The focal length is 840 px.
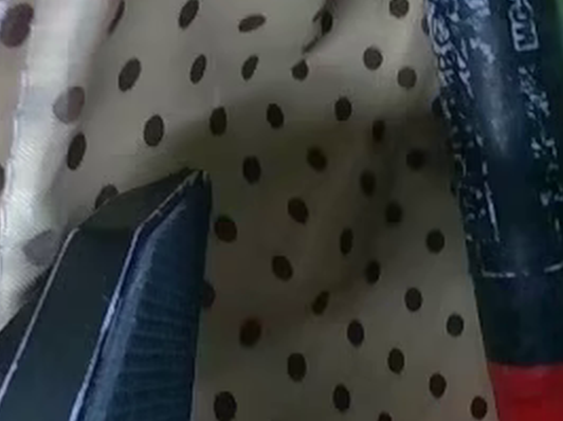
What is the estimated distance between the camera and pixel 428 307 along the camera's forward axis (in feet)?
0.431

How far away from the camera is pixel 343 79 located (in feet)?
0.386

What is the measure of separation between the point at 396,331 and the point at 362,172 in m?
0.025

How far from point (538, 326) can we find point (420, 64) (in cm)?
4.1

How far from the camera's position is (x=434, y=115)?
127 mm

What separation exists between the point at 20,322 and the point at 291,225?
0.053 meters

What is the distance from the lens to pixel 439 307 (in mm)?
132

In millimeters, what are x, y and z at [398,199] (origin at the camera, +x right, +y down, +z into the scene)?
(18, -2, 129)

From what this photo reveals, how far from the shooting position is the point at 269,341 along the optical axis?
0.387 ft

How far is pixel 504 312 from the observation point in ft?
0.395

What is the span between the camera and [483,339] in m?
0.126

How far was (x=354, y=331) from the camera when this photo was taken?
12.6 cm

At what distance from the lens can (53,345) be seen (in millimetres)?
68

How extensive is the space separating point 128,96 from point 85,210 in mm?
13

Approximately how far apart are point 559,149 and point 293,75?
3.8cm

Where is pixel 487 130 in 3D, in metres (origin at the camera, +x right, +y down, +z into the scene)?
(0.029, -0.011, 0.116)

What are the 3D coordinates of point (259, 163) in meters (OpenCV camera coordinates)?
(-0.003, -0.006, 0.114)
